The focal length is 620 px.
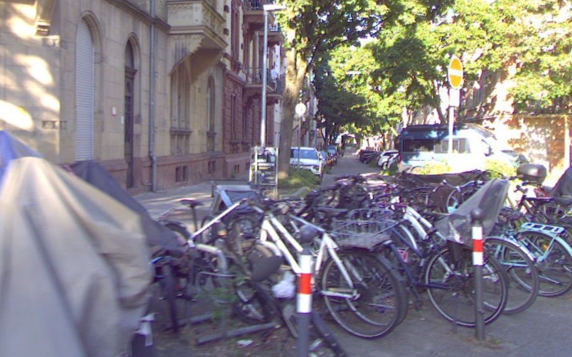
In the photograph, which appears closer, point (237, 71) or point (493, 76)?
point (237, 71)

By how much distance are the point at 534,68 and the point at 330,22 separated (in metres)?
19.5

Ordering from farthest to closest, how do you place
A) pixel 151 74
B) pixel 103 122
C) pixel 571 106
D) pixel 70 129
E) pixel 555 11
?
1. pixel 571 106
2. pixel 555 11
3. pixel 151 74
4. pixel 103 122
5. pixel 70 129

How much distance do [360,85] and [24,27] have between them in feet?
224

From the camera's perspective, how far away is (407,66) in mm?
39583

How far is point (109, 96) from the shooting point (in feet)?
43.8

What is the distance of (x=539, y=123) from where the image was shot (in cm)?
4281

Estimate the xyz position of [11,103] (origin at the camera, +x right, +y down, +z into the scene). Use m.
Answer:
(-4.85, -1.27, 10.33)

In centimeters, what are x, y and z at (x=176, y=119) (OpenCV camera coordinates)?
(-335, -172, 1861)

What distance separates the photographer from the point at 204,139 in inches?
904

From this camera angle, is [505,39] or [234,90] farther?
[505,39]

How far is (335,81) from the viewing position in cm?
7483

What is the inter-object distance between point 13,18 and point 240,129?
20376 millimetres

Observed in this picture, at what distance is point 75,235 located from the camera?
483cm

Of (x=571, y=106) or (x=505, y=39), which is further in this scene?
(x=571, y=106)

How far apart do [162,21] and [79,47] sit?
4.59 m

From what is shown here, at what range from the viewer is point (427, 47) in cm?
3732

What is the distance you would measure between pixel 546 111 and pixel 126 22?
3350 centimetres

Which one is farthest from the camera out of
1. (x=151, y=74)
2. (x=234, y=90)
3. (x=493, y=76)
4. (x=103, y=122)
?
(x=493, y=76)

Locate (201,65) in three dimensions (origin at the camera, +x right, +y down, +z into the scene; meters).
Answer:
(-2.85, -3.63, 20.33)

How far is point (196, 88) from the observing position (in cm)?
2099

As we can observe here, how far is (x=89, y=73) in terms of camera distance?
1266 centimetres

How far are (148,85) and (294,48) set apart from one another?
6002 mm
